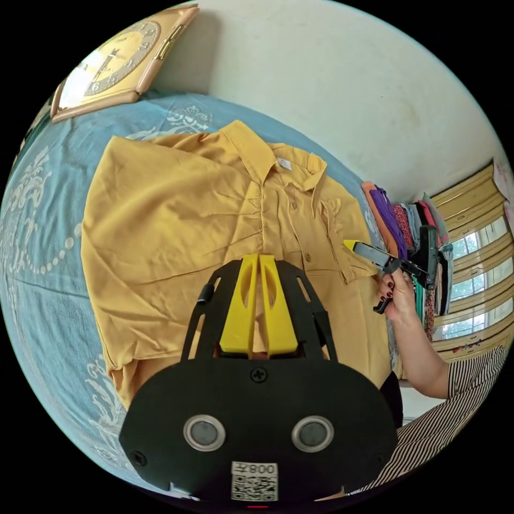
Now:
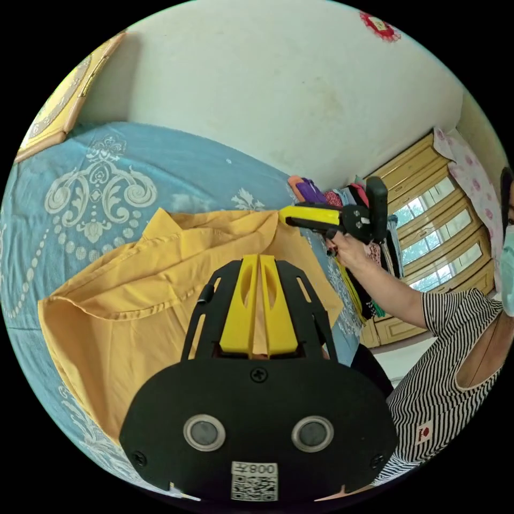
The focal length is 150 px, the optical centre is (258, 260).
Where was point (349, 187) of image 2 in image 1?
[416, 204]
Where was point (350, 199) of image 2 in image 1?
[416, 218]
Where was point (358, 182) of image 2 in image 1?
[426, 200]
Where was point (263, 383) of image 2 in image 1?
on the gripper
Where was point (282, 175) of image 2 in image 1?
[357, 179]
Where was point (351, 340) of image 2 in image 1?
[387, 365]
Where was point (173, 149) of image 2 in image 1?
[261, 131]
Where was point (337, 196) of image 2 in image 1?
[404, 211]
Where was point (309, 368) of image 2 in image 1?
on the gripper
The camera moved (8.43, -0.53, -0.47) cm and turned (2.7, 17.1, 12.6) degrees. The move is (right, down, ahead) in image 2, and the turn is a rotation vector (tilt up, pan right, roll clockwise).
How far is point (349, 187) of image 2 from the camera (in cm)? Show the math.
Same point in image 1: (416, 204)
Lens distortion: too large to triangulate
Depth ≈ 115.6 cm
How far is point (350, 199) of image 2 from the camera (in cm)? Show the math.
Same point in image 1: (416, 218)
Lens distortion: too large to triangulate
Depth ≈ 111.6 cm
